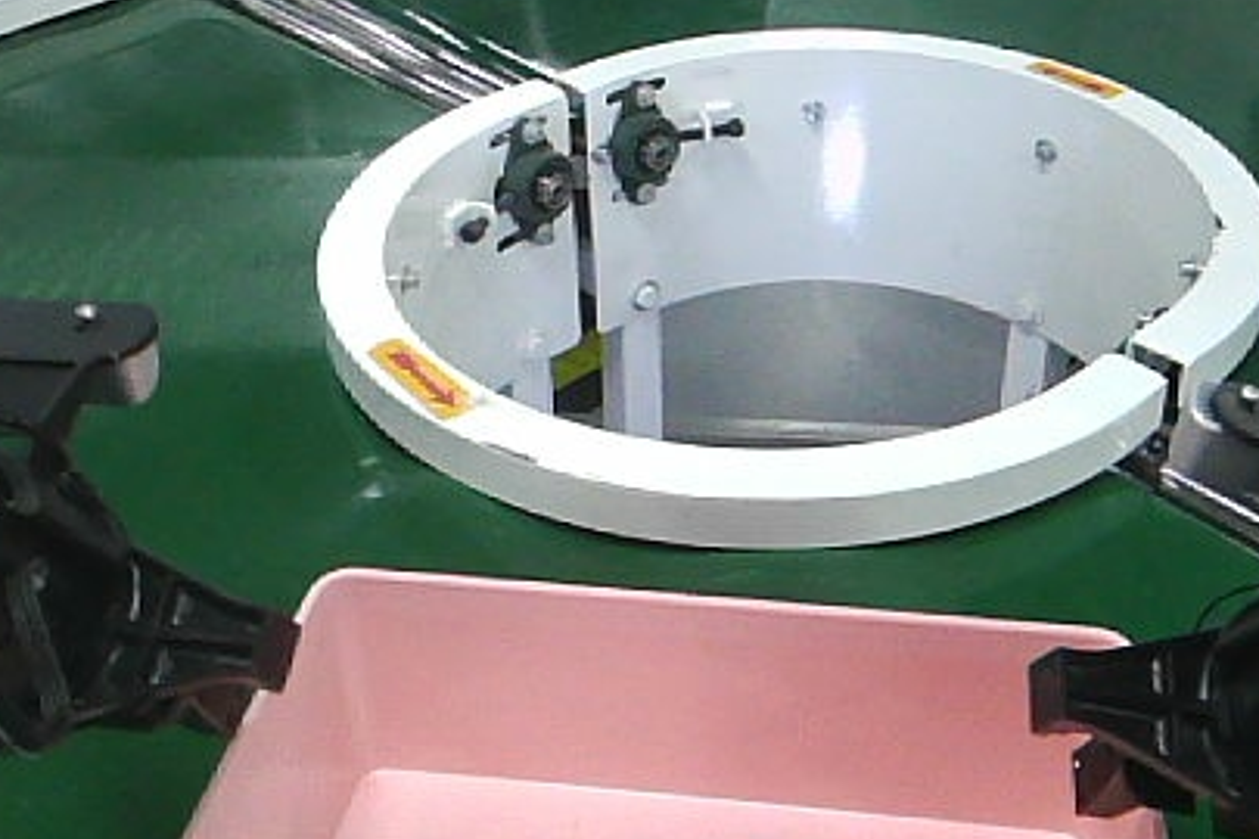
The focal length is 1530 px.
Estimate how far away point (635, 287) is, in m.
1.306
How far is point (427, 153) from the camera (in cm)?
109.5
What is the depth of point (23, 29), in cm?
139.9
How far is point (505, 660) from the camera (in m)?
0.621
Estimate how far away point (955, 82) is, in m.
1.256
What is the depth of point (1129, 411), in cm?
82.4
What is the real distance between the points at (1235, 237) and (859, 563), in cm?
38.2
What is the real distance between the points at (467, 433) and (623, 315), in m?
0.506
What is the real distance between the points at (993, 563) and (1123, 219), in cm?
46.0
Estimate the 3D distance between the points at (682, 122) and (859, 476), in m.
0.551
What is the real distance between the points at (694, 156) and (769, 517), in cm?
57.0
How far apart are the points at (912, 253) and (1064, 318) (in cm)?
14.9
